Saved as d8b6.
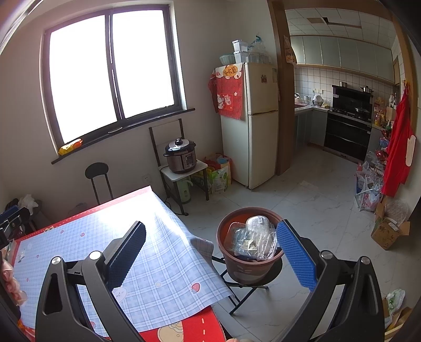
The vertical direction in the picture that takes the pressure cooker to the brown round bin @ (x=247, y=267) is down.
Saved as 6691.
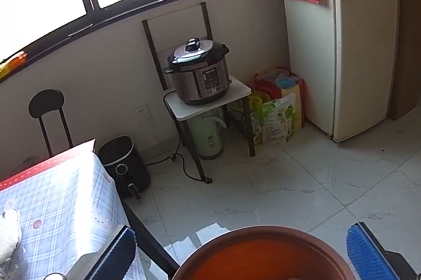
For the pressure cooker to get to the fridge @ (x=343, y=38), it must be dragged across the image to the right.
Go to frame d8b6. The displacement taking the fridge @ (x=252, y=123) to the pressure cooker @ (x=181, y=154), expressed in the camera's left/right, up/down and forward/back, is 65 centimeters left, 31 centimeters down and 6 centimeters back.
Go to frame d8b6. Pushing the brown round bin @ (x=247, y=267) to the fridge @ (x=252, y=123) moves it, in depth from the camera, farther
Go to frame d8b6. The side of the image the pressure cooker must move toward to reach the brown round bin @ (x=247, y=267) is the right.
